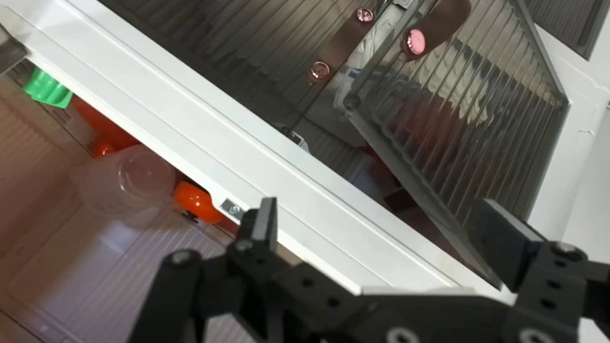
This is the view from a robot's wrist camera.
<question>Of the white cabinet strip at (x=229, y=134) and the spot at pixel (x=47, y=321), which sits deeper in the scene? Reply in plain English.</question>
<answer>The spot at pixel (x=47, y=321), by depth.</answer>
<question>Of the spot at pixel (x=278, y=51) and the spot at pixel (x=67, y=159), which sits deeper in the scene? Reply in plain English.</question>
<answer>The spot at pixel (x=67, y=159), by depth.</answer>
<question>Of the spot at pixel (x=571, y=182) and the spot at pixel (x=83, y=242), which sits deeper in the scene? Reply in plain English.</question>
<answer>The spot at pixel (x=83, y=242), by depth.</answer>
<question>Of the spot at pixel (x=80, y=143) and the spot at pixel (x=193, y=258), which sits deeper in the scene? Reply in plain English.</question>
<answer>The spot at pixel (x=80, y=143), by depth.</answer>
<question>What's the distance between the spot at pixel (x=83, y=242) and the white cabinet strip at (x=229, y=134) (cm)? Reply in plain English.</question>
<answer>roughly 37.8 centimetres</answer>
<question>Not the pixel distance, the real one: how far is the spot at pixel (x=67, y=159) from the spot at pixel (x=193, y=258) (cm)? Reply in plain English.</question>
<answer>roughly 41.2 centimetres</answer>
